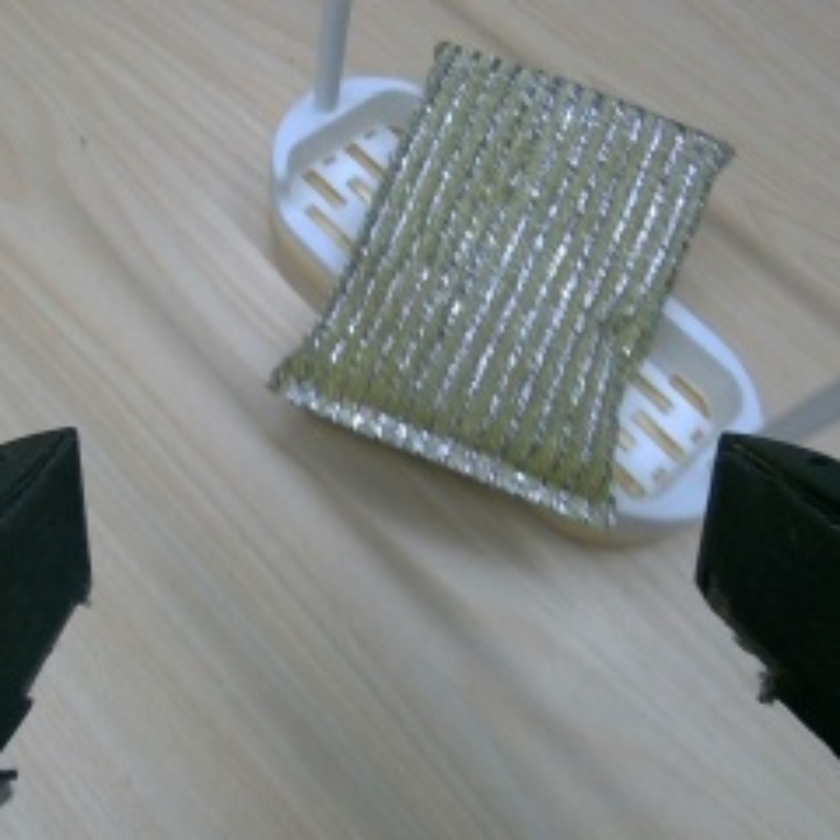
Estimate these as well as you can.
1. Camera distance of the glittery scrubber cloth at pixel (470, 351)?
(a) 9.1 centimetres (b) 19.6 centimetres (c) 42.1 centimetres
b
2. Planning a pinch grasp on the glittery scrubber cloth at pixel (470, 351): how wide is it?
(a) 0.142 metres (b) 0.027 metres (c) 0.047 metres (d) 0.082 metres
d
